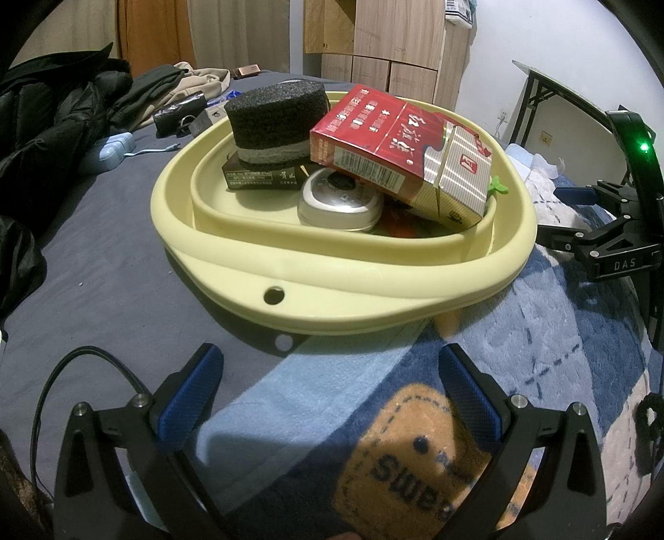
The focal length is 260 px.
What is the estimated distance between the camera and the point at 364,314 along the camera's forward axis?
0.08m

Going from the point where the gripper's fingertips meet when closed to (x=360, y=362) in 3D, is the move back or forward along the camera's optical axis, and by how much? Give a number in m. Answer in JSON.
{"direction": "back", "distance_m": 0.027}

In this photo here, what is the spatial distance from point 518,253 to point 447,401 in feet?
0.25

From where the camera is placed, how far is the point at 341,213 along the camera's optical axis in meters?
0.12

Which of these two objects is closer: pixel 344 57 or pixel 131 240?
pixel 131 240

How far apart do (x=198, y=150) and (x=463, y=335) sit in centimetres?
22.0

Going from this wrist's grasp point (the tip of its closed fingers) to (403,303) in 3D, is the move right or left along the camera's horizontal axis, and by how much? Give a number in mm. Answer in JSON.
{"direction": "right", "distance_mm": 26}

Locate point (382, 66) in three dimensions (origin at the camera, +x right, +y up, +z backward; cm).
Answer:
(35.0, 138.4, -124.9)

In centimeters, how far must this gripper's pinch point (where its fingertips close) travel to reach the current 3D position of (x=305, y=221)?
6.4

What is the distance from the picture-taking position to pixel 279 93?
0.12 metres

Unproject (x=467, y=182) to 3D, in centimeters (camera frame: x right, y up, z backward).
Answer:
(7.0, 4.5, -10.8)

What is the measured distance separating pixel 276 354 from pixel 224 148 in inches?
6.71

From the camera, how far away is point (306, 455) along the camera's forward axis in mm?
78

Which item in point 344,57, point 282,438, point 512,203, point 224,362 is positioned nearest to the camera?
point 282,438

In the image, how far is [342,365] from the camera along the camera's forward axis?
102mm

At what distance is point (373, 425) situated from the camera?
86 millimetres

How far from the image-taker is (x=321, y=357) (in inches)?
4.10

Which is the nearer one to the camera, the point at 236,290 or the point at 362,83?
the point at 236,290

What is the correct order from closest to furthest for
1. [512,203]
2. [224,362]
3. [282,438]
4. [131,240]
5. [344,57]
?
[282,438] → [224,362] → [512,203] → [131,240] → [344,57]

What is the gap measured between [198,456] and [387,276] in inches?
4.19

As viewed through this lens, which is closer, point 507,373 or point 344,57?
point 507,373

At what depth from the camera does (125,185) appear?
20.0 cm

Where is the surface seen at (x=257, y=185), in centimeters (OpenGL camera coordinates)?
(-5.5, 6.6, -17.8)

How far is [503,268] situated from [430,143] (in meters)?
0.07

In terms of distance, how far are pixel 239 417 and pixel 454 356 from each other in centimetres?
9.2

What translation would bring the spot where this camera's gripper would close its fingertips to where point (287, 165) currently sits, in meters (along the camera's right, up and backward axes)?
(-0.025, 0.099, -0.012)

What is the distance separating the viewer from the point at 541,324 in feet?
0.36
